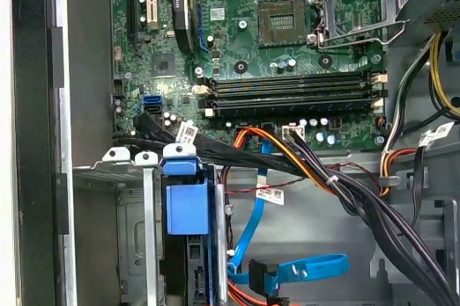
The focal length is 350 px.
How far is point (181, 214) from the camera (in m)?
0.185
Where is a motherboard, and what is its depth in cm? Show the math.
Position in the image: (220, 58)
Opposite edges: (114, 67), (383, 67)
Span in the image = 383 − 114 = 269 px
Physical span ≈ 24.5 cm
Distance from the camera = focal length × physical span ÷ span in the image = 350 × 24.5 ÷ 269 = 31.9 cm
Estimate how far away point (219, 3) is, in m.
0.323
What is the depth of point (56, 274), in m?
0.178
